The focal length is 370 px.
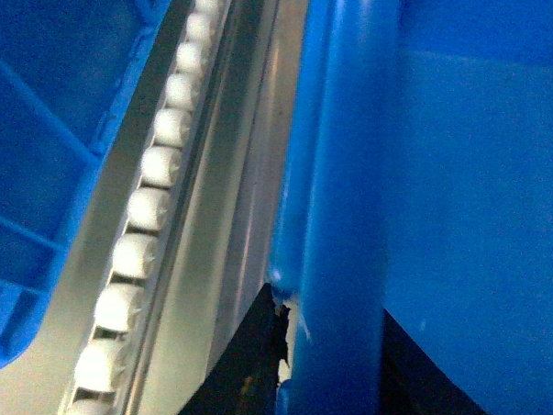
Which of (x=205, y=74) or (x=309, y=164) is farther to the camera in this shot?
(x=205, y=74)

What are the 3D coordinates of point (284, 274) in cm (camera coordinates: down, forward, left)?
(1.3, 6.9, -0.2)

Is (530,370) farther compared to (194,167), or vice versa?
(194,167)

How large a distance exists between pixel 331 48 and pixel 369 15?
0.012 meters

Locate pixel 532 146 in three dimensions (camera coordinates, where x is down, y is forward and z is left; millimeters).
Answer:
(-41, 242, -171)

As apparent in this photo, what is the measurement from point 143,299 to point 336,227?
0.214 meters

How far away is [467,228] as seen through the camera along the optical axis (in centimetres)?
22.6

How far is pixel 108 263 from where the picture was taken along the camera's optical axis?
0.255 meters

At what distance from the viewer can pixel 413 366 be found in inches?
2.65

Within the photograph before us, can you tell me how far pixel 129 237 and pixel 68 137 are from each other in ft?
0.247

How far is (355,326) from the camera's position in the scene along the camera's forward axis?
6.5cm

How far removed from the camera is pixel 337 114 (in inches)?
2.88

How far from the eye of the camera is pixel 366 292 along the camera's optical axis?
0.066 meters

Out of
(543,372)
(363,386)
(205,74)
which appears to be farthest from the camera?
(205,74)

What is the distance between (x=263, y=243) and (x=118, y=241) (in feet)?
0.330

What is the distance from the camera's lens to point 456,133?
245 mm

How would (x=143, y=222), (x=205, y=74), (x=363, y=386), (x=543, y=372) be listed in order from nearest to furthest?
1. (x=363, y=386)
2. (x=543, y=372)
3. (x=143, y=222)
4. (x=205, y=74)

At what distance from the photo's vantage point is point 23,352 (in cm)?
21.8

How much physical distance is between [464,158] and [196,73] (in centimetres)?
22.2

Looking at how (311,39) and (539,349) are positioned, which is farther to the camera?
(539,349)

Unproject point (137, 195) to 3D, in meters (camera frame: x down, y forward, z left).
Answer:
(-0.009, 0.269, 0.100)

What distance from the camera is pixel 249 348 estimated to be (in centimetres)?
7.3

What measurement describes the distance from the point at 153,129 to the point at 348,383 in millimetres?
270
